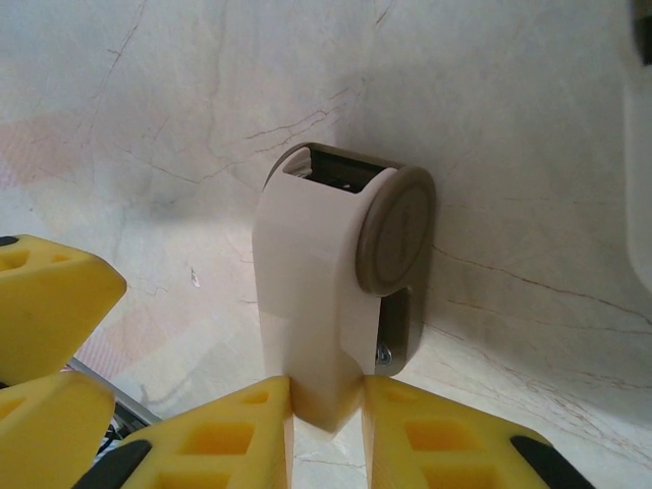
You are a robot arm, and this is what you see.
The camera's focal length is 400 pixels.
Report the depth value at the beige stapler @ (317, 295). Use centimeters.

7.2

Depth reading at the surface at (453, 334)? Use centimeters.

9.9

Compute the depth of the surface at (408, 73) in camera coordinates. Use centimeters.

7.6

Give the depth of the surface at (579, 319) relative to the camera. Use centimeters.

7.7

